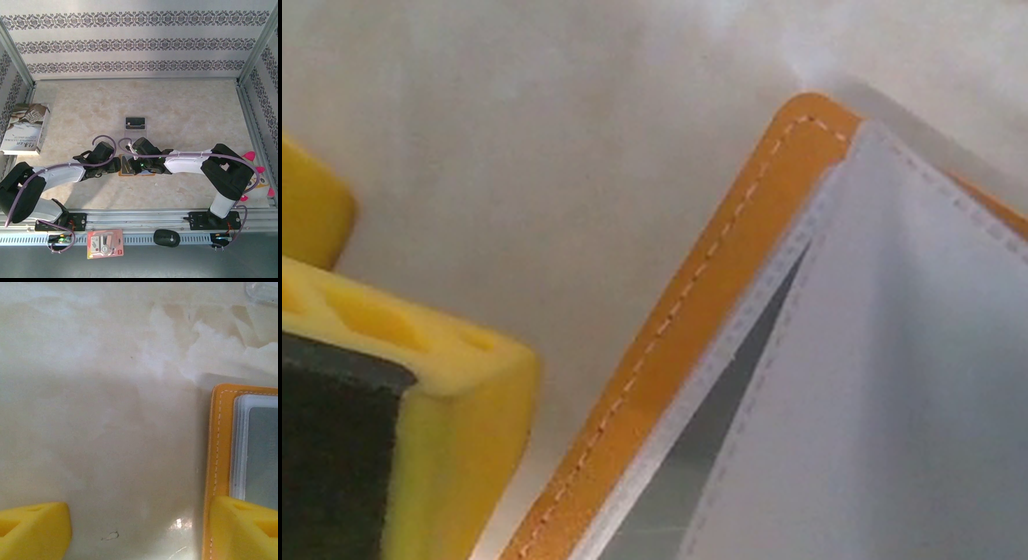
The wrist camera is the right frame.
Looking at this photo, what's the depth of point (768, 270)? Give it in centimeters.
About 11.2 centimeters.
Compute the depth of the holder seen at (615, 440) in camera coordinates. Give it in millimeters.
About 121 millimeters.
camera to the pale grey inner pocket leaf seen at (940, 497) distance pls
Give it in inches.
About 3.7 inches.
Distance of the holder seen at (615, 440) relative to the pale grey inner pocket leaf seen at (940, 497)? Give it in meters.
About 0.045 meters.
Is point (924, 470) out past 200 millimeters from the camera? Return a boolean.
False
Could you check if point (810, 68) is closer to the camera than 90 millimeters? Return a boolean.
False
